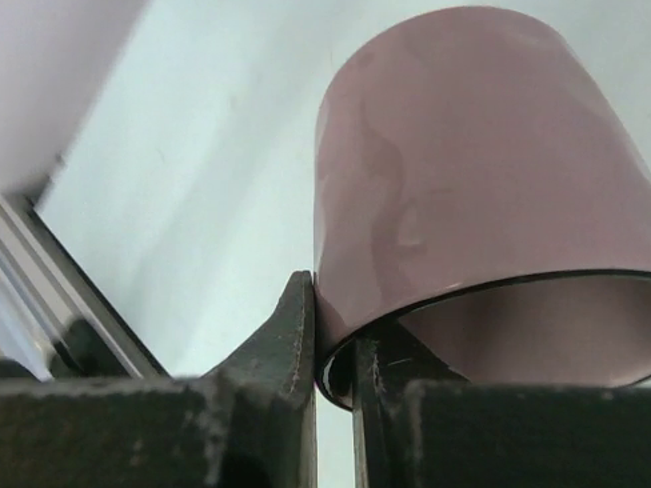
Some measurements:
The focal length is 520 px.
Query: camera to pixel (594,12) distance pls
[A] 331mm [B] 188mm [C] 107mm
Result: [A]
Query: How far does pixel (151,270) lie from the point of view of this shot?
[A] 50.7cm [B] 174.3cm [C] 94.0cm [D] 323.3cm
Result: [A]
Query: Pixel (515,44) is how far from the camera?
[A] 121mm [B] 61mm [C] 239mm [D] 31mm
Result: [A]
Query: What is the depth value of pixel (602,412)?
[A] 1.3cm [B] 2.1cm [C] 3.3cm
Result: [C]
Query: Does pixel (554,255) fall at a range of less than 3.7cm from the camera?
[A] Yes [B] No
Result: [B]
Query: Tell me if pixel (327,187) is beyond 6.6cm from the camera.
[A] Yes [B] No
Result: [A]
